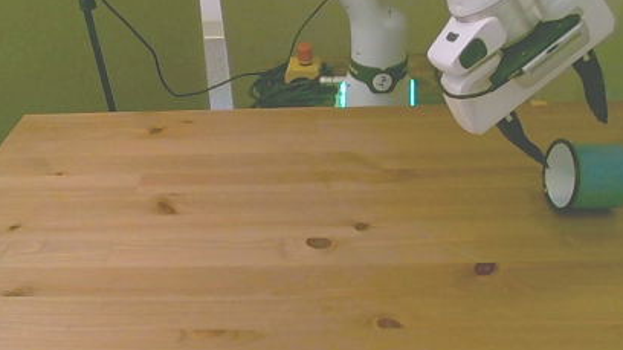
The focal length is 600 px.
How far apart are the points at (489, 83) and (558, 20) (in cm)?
9.6
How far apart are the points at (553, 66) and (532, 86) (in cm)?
3.1
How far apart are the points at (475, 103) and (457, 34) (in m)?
0.077
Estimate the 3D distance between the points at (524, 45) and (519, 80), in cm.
4.3
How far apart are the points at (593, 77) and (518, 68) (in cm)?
9.9
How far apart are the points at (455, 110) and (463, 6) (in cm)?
11.3
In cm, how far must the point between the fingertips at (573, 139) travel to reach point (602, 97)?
5.8
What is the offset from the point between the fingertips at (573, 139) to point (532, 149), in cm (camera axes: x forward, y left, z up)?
-1.9, 5.6, -1.1
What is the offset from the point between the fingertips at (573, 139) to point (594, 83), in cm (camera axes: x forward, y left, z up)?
-3.3, -0.9, 6.3
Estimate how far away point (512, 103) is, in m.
0.655
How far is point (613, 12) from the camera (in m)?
0.641
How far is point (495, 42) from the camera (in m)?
0.607
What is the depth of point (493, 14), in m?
0.595
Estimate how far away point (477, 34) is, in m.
0.604
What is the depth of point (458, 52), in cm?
61.3
